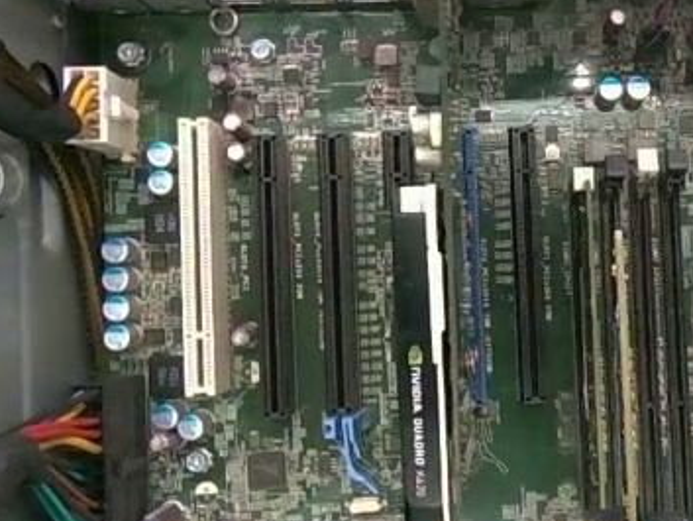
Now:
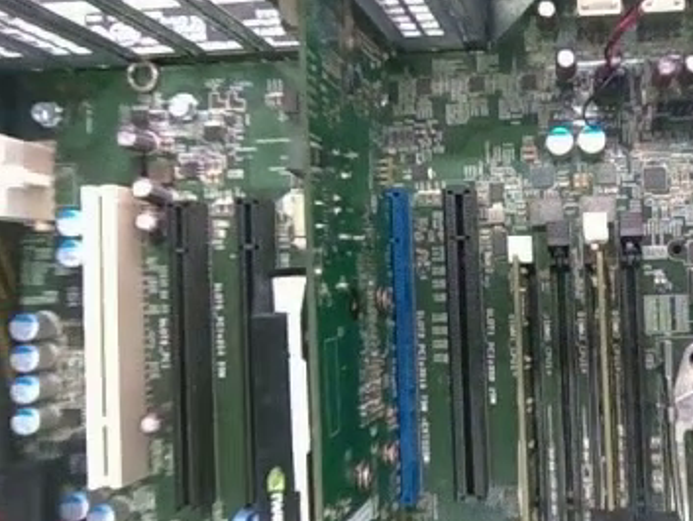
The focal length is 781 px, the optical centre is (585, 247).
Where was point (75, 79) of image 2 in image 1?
[153, 22]
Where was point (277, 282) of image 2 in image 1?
[404, 191]
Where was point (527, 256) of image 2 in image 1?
[590, 185]
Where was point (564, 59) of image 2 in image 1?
[616, 18]
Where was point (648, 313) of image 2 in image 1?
[684, 240]
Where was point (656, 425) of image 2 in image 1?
[691, 337]
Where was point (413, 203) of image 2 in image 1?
[478, 142]
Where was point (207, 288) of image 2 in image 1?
[288, 216]
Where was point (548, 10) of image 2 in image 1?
out of view
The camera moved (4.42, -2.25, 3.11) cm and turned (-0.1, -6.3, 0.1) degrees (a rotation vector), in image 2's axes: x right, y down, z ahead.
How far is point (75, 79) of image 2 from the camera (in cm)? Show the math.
Match in image 1: (153, 22)
Lens distortion: too large to triangulate
Estimated depth ≈ 23.5 cm
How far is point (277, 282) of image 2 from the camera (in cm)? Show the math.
Match in image 1: (404, 191)
Lens distortion: small
Without the rotation = (404, 191) rotated by (0.1, 6.3, -0.1) degrees = (492, 191)
Parallax in x = 492 - 277 = 215 px
Pixels from centre = 492 - 585 = -93 px
Depth = (focal length * move right - pixels from centre * move ahead) / parallax = (781 * 4.42 - (-93) * 3.11) / 215 = (3452.02 - (-289.23)) / 215 = 3741.25 / 215 = 17.4 cm
